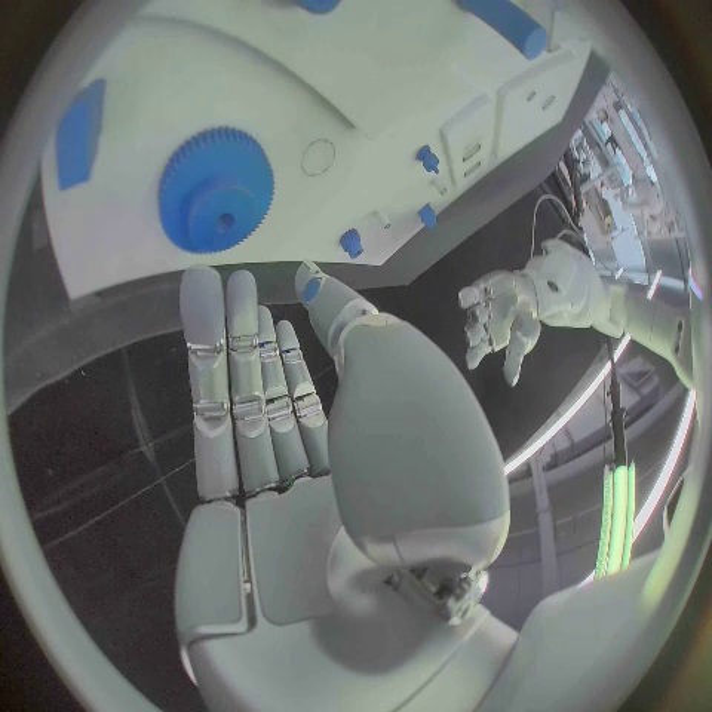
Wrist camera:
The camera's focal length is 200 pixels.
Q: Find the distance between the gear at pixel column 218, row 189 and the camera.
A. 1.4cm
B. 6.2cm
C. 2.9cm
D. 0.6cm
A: B
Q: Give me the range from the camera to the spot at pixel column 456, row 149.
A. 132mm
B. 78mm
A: A
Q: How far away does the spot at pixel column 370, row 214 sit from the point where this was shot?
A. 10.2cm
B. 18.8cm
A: B
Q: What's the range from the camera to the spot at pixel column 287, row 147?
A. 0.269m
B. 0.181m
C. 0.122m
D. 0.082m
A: D
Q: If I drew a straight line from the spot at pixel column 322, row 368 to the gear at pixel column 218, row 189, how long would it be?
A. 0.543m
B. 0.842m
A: B
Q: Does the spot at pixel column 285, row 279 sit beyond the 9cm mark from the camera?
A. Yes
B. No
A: A
